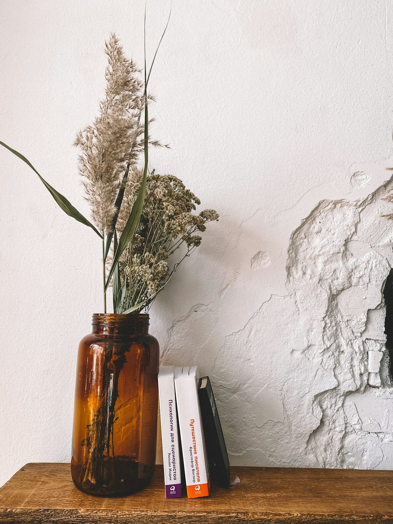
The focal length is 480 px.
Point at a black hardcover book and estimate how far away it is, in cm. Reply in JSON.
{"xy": [213, 434], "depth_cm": 80.4}
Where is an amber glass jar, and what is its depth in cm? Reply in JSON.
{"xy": [114, 407], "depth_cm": 78.8}
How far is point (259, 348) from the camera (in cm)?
95.0
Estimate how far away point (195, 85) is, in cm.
101.7
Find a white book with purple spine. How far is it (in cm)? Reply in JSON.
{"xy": [169, 432], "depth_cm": 78.9}
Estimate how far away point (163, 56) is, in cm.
102.5
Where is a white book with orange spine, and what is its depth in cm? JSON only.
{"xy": [191, 432], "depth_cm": 78.4}
